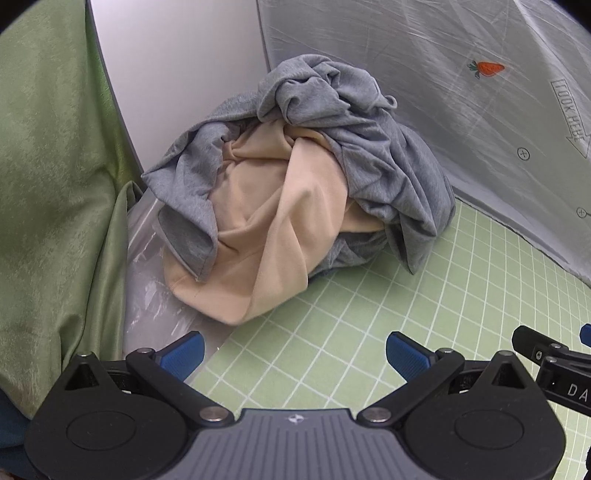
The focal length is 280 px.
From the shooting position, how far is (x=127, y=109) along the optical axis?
0.342 meters

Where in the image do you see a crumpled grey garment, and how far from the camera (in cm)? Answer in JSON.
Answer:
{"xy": [373, 148], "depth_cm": 26.9}

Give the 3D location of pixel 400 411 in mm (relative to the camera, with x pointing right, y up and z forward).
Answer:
(27, -37, 61)

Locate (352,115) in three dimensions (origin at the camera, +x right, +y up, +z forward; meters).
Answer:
(0.069, 0.182, 0.285)

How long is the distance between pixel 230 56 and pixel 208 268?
0.486 metres

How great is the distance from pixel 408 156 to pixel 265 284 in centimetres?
24.5

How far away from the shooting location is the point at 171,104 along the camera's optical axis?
411 mm

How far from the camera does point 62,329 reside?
27.4cm

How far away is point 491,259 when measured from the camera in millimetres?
415

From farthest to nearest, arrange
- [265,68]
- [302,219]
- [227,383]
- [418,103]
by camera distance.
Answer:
[265,68]
[418,103]
[227,383]
[302,219]

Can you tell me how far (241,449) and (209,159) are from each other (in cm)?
33.2

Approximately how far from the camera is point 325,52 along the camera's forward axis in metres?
0.481

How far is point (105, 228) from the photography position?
38.4 cm

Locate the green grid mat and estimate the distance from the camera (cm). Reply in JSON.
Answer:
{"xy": [369, 332], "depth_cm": 34.0}

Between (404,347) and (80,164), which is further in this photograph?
(80,164)

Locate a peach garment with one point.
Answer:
[259,236]

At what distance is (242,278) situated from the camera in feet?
1.078

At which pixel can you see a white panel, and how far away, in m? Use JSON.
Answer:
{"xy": [177, 74], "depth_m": 0.387}

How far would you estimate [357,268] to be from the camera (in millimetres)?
402

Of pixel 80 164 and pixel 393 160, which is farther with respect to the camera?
pixel 80 164

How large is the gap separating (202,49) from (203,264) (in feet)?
1.471
